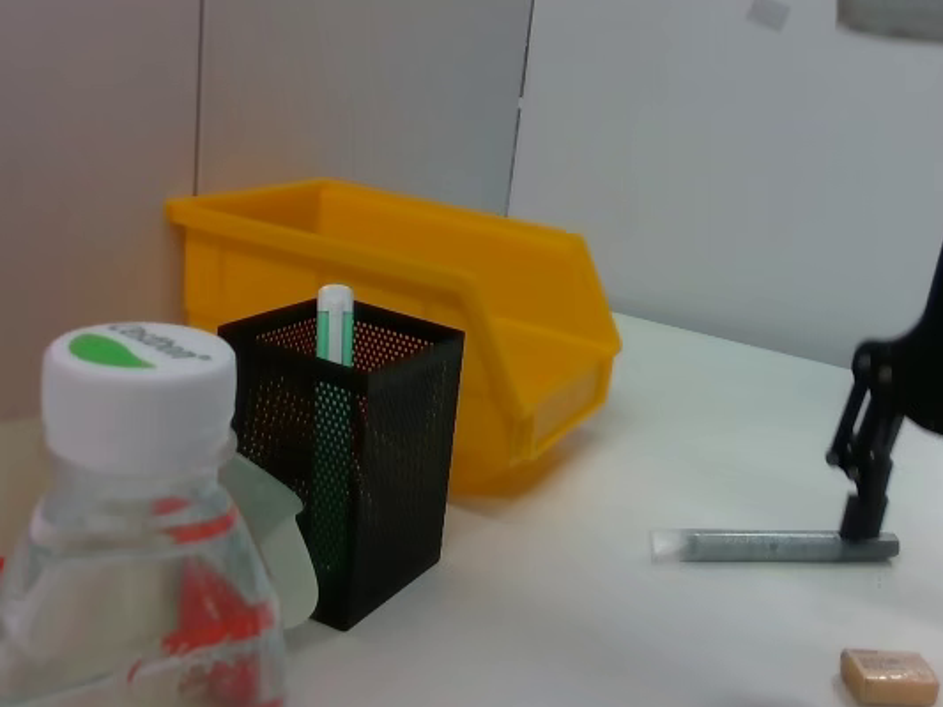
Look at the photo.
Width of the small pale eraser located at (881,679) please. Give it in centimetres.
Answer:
~2.1 centimeters.
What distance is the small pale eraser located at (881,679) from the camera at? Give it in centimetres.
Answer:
~42.0 centimeters.
